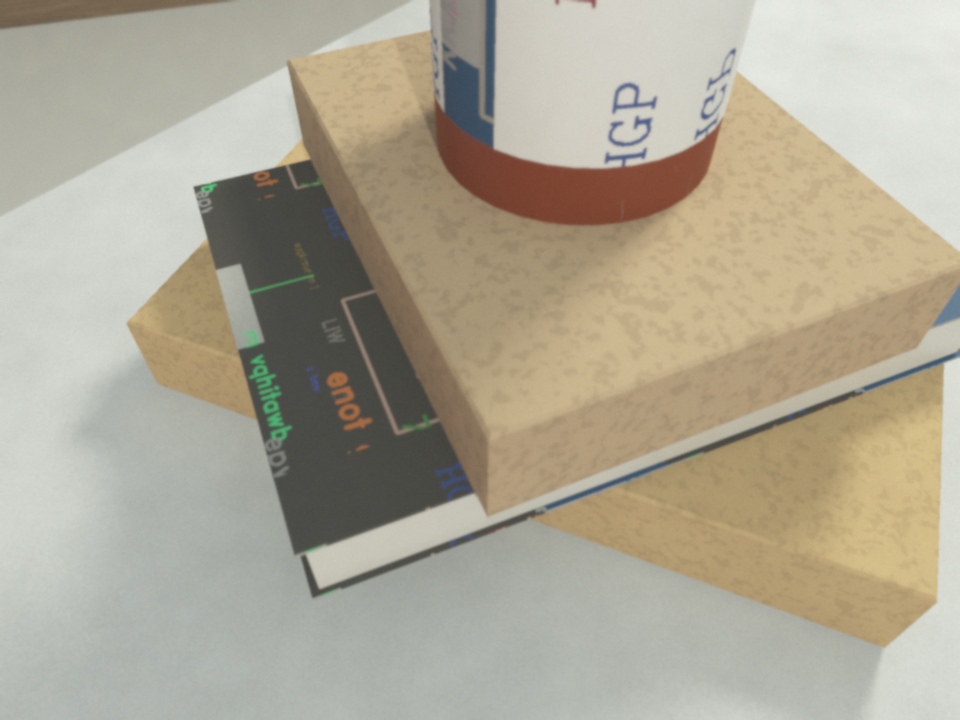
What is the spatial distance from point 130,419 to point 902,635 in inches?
8.56

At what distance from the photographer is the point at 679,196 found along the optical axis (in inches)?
6.65

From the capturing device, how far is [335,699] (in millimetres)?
179

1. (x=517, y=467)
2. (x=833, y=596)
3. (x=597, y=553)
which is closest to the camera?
(x=517, y=467)

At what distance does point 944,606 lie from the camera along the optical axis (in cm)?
19.3

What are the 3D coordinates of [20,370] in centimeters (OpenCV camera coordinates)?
(-14.4, 0.3, 24.1)

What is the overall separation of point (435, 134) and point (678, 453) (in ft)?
0.32

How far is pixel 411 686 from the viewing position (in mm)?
181

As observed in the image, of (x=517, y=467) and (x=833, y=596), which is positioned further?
(x=833, y=596)

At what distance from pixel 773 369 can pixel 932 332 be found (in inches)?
2.52

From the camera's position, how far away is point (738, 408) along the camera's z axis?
0.535 ft

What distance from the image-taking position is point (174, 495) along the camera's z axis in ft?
0.70

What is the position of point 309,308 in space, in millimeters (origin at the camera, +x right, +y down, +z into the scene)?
(-42, -13, 189)

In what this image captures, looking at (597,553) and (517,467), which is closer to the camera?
(517,467)

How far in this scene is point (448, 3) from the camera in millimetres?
145

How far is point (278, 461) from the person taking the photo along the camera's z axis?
160mm

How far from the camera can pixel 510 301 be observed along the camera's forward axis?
5.94 inches

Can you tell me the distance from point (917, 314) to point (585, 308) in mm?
76

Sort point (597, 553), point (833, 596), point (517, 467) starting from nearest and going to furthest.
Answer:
point (517, 467) → point (833, 596) → point (597, 553)

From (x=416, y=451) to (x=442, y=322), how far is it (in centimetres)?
3.1

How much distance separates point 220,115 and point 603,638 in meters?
0.27

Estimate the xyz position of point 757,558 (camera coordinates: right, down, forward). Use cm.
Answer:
(6.4, 4.6, 17.9)
